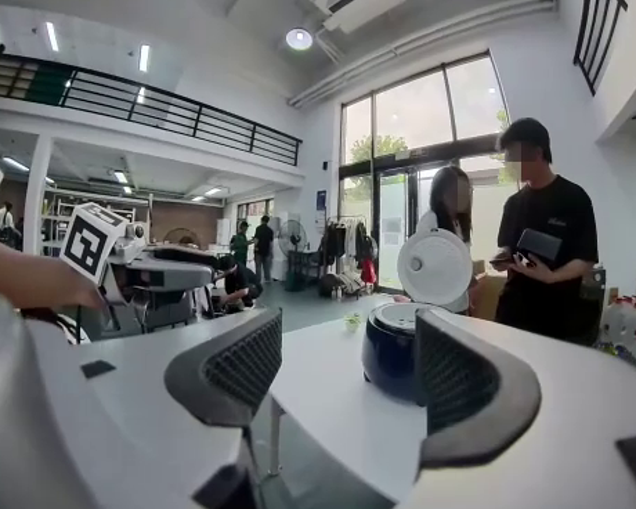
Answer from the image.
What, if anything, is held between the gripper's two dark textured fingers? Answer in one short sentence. The gripper doesn't appear to be holding anything.
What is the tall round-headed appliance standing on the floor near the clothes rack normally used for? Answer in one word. Cooling
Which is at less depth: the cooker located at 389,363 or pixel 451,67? the cooker located at 389,363
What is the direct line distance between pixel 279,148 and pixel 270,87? 1.70m
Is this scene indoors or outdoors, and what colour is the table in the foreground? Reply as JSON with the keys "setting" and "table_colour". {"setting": "indoors", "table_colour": "white"}
